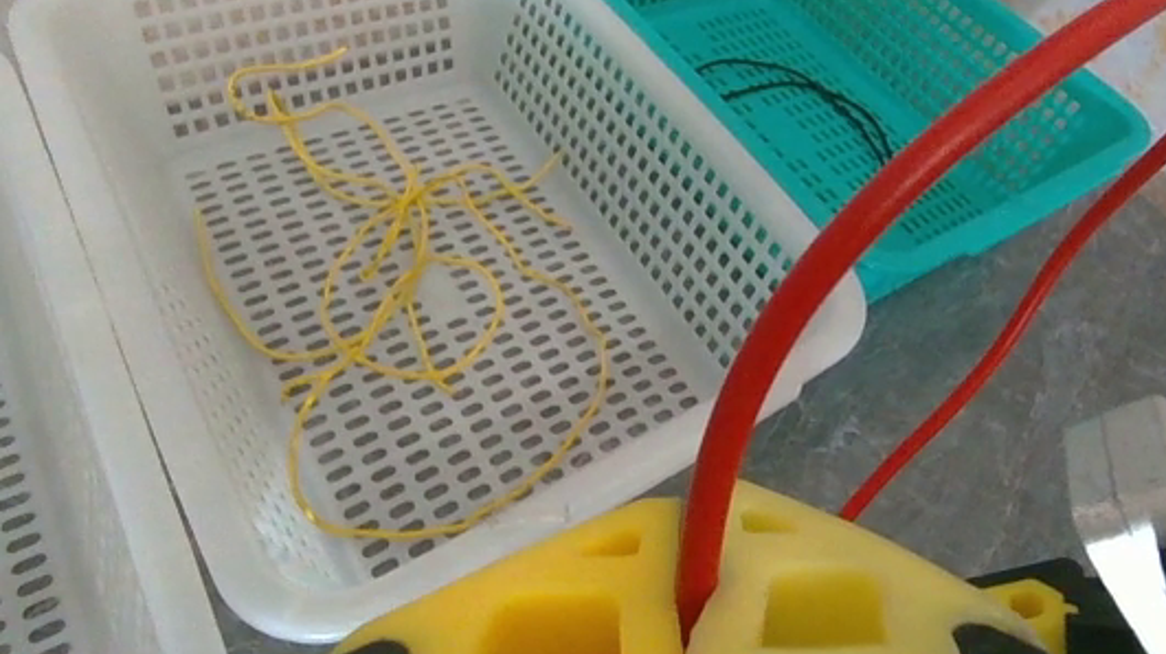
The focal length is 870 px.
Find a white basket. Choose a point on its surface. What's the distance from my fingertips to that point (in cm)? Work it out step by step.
Where the fingertips would meet: pixel (703, 530), depth ≈ 9.4 cm
White basket: pixel (486, 55), depth ≈ 54.7 cm
Forward = object depth − fingertip depth = 54.7 − 9.4 = 45.3 cm
Right of the fingertips ≈ -13.2 cm
Down from the fingertips ≈ -13.3 cm
Straight-line distance = √(forward² + right² + down²) = √(45.3² + (-13.2)² + (-13.3)²) = 49.0 cm
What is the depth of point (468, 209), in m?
0.489
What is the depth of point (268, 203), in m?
0.461
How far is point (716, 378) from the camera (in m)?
0.441
